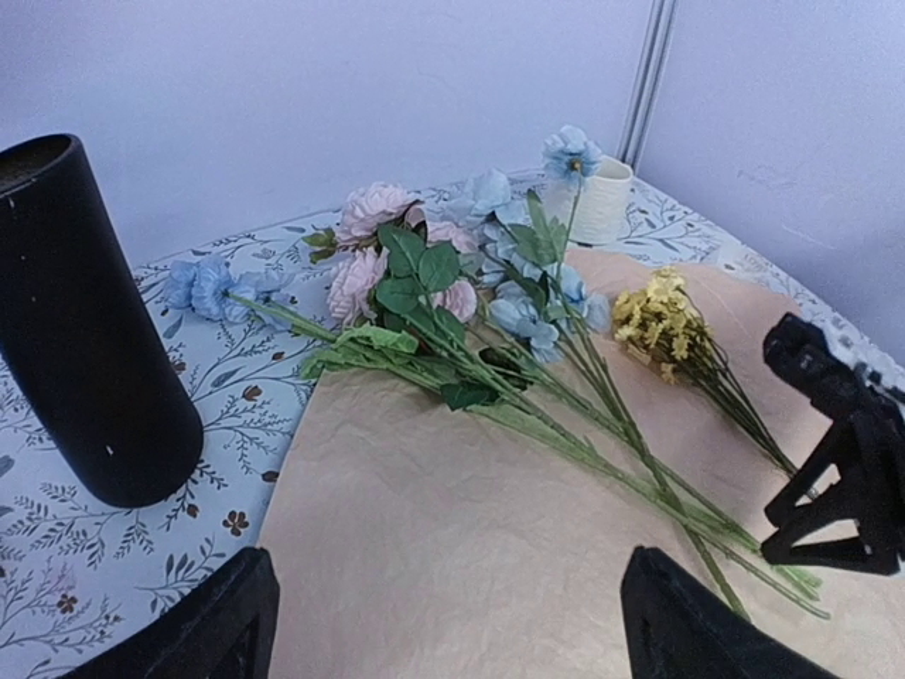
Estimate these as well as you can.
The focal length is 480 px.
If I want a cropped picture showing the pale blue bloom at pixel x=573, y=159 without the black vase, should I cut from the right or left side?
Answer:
left
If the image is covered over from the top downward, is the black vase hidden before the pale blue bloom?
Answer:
no
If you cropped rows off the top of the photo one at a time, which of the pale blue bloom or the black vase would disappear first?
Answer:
the pale blue bloom
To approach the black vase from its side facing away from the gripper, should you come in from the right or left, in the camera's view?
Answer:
left
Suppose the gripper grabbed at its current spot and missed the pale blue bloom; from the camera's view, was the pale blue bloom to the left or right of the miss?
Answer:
right
